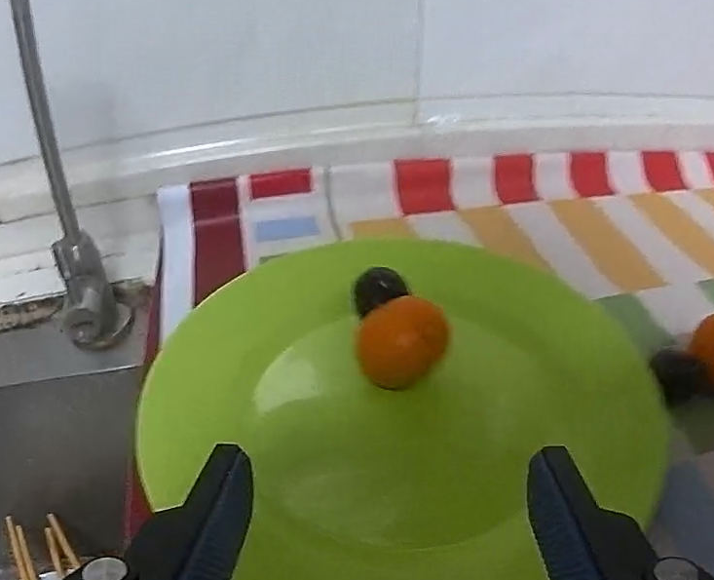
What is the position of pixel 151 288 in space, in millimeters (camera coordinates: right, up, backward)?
(-122, 2, -341)

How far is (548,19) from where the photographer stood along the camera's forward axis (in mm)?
376

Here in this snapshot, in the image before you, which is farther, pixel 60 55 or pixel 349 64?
pixel 349 64

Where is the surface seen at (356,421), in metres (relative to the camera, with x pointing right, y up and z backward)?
(-0.001, -0.055, -0.248)

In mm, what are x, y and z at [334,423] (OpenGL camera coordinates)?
(-10, -56, -248)

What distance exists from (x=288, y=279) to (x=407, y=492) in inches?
5.14

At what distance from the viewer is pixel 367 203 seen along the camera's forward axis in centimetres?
39.5

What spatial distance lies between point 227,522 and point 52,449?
272 mm

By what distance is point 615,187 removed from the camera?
42.5 centimetres

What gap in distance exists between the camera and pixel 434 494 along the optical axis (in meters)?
0.219

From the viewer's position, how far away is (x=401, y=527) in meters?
0.207

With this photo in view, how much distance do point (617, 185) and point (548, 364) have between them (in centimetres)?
22.5

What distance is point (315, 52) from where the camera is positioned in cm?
35.9

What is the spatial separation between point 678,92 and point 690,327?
0.249 meters

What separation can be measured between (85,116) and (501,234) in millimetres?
279

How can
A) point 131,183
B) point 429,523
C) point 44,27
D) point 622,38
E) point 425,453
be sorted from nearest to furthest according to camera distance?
1. point 429,523
2. point 425,453
3. point 44,27
4. point 131,183
5. point 622,38

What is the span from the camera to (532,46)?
38.7cm

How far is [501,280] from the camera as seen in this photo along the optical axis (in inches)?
12.02

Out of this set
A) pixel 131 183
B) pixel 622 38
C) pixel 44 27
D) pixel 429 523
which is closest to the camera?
pixel 429 523

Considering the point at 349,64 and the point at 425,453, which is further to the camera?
the point at 349,64

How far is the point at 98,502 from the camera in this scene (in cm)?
34.7

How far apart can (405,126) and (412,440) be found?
0.237 meters

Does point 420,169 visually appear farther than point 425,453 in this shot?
Yes
